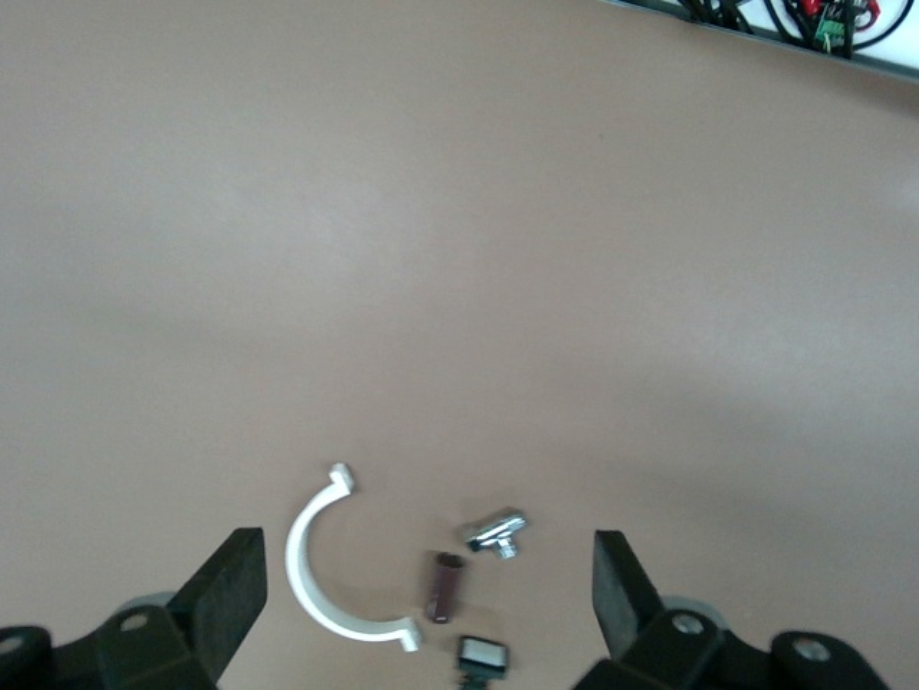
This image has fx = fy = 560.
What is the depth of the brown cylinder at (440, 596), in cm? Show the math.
Real size ≈ 6.7 cm
Edges: (434, 622), (452, 553)
Size in pixels = sqrt((452 - 434)^2 + (622 - 553)^2) = 71 px
Distance = focal length * real size / size in pixels = 560 * 6.7 / 71 = 52.8 cm
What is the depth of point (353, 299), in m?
0.545
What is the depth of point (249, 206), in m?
0.543
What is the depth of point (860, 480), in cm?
53.1
